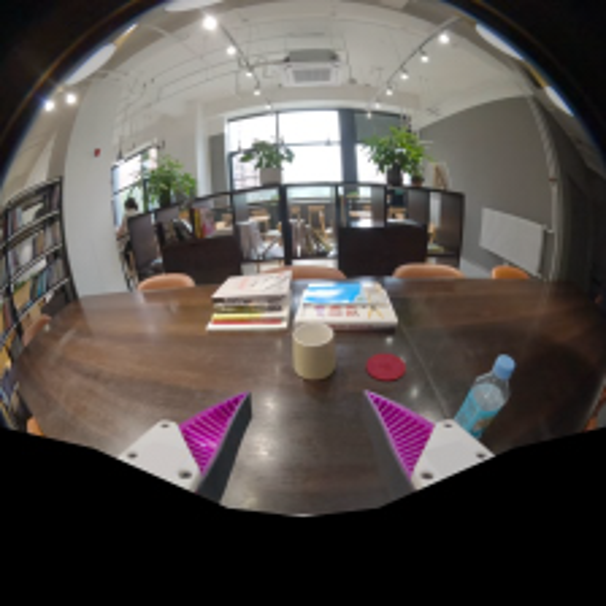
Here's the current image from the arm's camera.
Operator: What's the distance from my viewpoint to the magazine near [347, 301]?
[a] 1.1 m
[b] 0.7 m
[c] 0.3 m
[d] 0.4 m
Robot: [b] 0.7 m
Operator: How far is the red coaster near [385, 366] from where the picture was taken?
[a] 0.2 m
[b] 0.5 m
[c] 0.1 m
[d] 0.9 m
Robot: [b] 0.5 m
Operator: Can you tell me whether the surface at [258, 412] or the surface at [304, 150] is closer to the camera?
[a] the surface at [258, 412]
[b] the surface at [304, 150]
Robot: [a] the surface at [258, 412]
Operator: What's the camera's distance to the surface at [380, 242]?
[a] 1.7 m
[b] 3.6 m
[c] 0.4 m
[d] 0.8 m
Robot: [a] 1.7 m
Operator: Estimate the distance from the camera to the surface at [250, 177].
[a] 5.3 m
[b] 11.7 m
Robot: [a] 5.3 m
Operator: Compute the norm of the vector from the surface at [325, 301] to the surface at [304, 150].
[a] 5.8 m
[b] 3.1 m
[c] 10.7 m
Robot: [a] 5.8 m
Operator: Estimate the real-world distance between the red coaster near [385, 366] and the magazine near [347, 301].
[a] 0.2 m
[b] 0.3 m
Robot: [b] 0.3 m
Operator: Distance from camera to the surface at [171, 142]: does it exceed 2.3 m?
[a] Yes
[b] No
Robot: [a] Yes
